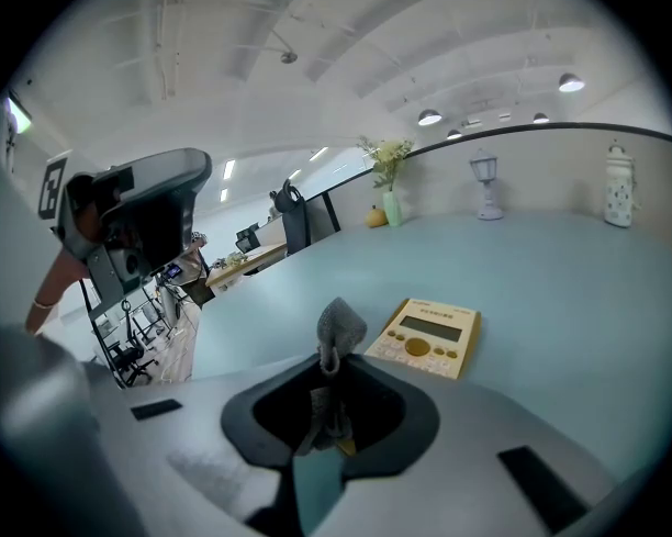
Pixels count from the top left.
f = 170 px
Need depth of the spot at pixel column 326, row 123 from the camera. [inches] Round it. Roughly 102in.
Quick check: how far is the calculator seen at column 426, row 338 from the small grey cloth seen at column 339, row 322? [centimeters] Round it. 8cm
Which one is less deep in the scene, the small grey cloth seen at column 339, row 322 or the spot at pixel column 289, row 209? It's the small grey cloth seen at column 339, row 322.
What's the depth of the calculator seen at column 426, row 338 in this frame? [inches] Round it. Close to 5in.
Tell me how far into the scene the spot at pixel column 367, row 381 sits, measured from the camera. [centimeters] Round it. The spot at pixel column 367, row 381 sits about 7cm away.
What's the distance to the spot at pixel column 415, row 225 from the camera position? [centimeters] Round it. That's 51cm.
